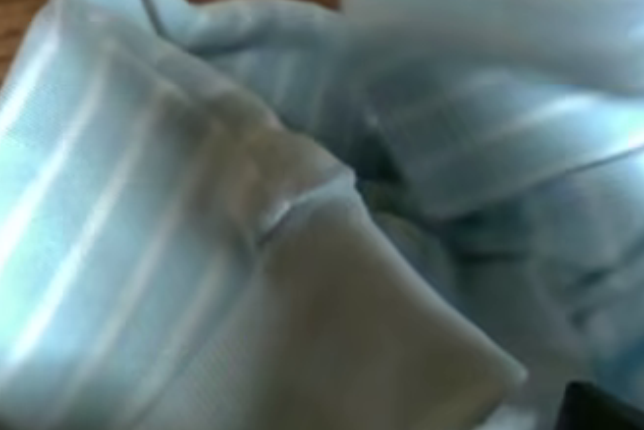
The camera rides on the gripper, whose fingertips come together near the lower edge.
What depth does the camera see the cloth at pixel 283,189 at? Round it.
4 in
how about the cloth at pixel 283,189, up or down from the gripper axis in the gripper cam?
Up
